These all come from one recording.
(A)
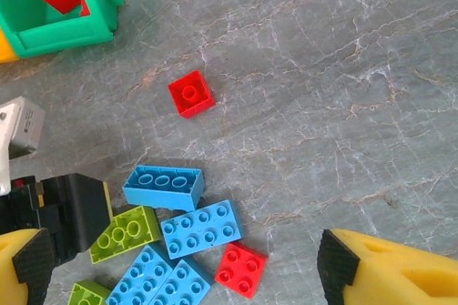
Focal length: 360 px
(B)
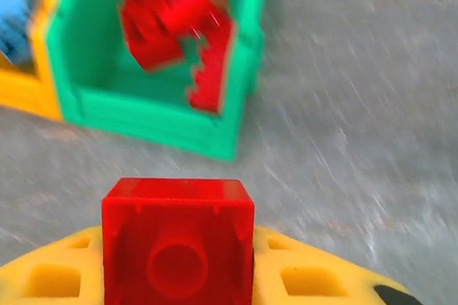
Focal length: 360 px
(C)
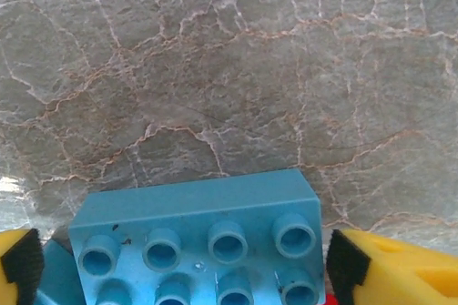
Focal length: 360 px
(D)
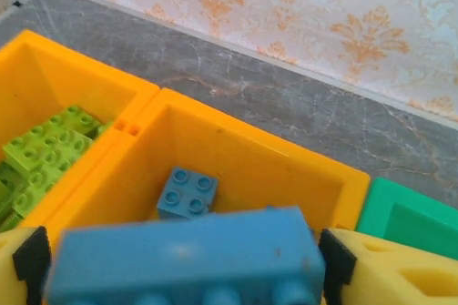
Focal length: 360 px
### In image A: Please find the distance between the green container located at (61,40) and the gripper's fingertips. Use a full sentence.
Measured from the fingertips, the green container located at (61,40) is 327 millimeters away.

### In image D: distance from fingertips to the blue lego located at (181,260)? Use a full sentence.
The gap between the jaw tips and the blue lego located at (181,260) is about 20 millimeters.

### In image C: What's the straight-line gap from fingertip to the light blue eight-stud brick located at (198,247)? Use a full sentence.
The separation between the fingertips and the light blue eight-stud brick located at (198,247) measures 5 millimeters.

